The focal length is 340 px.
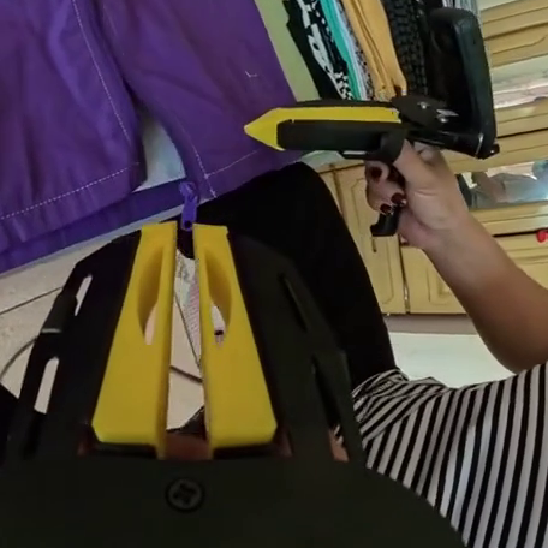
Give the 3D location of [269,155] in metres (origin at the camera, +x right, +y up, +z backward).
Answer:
(-0.001, 0.138, -0.383)

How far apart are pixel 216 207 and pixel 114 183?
14.2 centimetres

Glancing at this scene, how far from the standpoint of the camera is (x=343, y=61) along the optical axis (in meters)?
0.544

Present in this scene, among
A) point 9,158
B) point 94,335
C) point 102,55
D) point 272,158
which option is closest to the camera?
point 94,335

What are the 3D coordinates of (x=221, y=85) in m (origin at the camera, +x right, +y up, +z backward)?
(-0.050, 0.209, -0.336)

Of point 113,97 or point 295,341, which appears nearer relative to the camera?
point 295,341

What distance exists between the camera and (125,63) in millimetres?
231

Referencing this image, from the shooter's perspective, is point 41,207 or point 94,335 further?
point 41,207

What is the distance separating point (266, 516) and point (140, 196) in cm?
25.2

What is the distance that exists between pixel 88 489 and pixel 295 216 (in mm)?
380

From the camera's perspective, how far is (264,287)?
9.9cm

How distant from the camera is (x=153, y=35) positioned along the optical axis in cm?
25.8

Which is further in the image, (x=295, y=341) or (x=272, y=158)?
(x=272, y=158)

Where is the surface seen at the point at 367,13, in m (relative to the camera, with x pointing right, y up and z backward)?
(0.197, 0.450, -0.493)

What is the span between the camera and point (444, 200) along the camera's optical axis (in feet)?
0.824

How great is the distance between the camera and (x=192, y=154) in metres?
0.295

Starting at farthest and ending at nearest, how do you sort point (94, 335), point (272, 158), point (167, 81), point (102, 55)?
1. point (272, 158)
2. point (167, 81)
3. point (102, 55)
4. point (94, 335)

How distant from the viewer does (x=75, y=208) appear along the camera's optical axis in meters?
0.193

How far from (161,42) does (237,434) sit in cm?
34.2

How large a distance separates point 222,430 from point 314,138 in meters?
0.200

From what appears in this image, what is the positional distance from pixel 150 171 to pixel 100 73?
0.092m

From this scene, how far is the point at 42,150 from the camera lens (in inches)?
6.86

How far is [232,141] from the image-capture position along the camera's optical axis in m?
0.341
